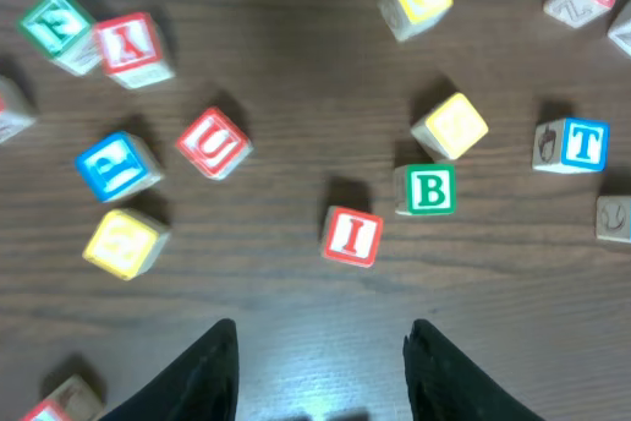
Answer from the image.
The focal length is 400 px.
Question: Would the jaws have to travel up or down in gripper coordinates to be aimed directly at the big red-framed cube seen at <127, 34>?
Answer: Up.

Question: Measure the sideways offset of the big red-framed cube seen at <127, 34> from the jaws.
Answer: Left: 10.7cm.

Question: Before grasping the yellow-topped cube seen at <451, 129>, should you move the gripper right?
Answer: Yes.

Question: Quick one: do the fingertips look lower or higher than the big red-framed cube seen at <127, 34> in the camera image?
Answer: Lower.

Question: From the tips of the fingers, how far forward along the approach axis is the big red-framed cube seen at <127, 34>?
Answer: 16.8cm.

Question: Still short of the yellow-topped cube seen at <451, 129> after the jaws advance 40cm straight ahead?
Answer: No.

